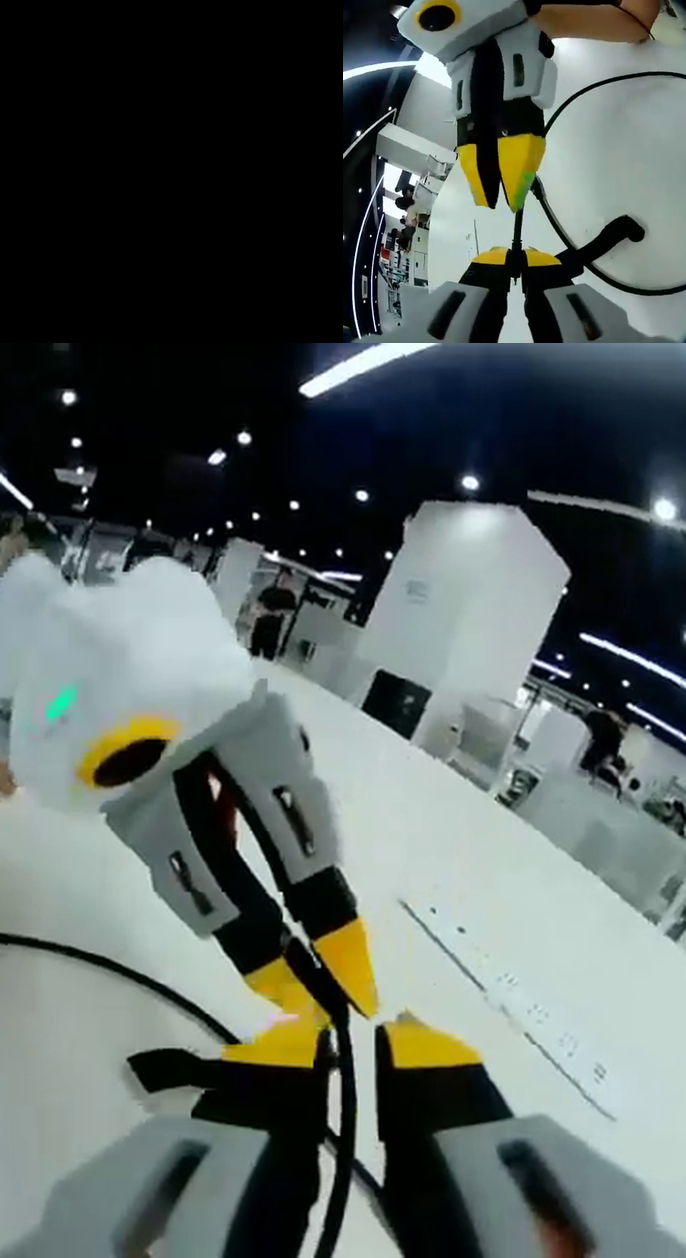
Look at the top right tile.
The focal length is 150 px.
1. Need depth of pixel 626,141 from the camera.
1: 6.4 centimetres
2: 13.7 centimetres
2
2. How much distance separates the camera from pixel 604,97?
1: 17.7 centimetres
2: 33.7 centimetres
1
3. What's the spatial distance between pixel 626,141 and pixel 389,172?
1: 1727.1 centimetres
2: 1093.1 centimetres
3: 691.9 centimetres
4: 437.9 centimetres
3
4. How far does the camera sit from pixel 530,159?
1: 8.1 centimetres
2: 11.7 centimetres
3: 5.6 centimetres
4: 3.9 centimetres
1
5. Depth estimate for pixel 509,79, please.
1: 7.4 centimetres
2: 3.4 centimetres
1
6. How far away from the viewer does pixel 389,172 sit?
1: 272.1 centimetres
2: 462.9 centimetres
2
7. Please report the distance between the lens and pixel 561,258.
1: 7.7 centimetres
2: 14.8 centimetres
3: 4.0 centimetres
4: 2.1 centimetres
2
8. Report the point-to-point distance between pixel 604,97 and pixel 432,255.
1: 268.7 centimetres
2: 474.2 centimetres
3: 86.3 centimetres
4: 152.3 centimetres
3
